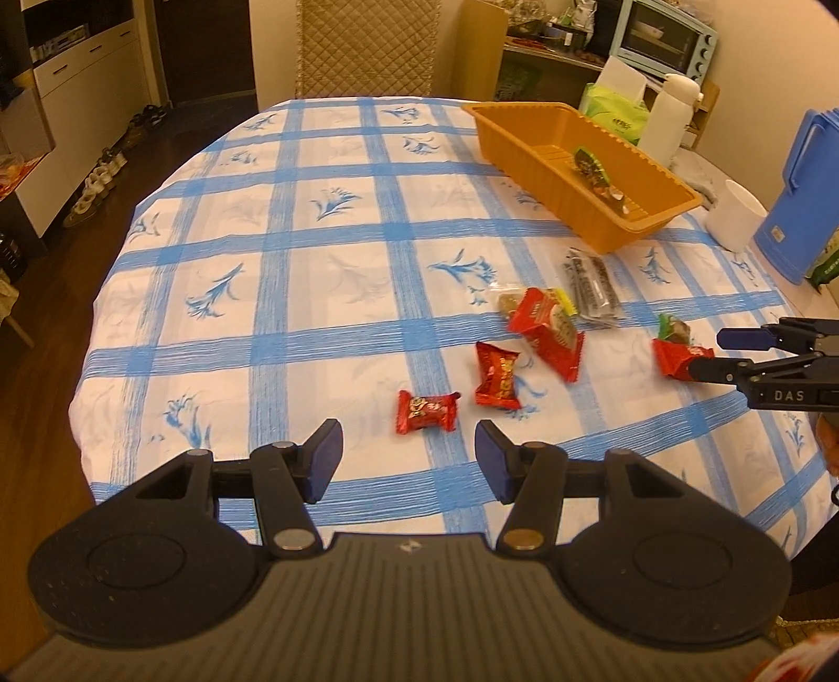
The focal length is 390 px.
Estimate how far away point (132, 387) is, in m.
0.249
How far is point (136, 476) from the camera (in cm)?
20.9
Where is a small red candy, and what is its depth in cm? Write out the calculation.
Location: (426, 412)
Endpoints: (396, 412), (456, 415)
Size in pixels = √((456 - 396)² + (415 - 412)²) = 60 px
Actual size ≈ 3.9 cm
Depth = focal length · actual size / size in pixels = 390 · 3.9 / 60 = 25.4 cm
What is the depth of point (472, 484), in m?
0.235
